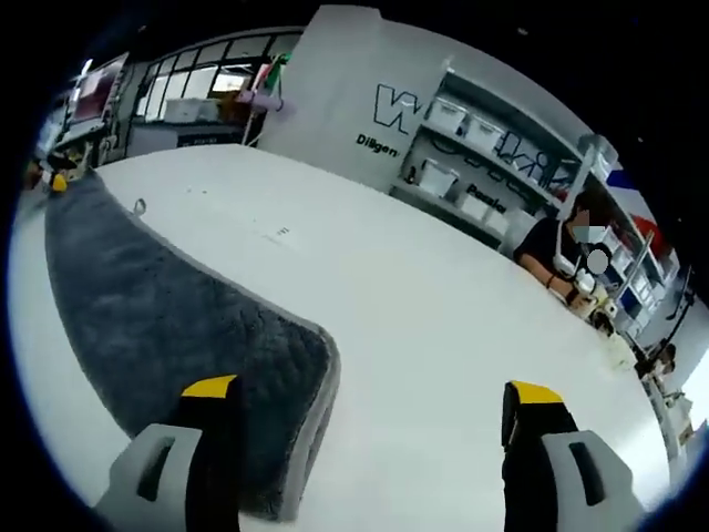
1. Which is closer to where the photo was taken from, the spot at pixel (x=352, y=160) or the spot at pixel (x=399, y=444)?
the spot at pixel (x=399, y=444)
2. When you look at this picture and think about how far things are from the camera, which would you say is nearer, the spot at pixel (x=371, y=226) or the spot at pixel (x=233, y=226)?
the spot at pixel (x=233, y=226)
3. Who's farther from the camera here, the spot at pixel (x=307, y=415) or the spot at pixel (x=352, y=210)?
the spot at pixel (x=352, y=210)
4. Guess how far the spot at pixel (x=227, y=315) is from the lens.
around 15.8 cm
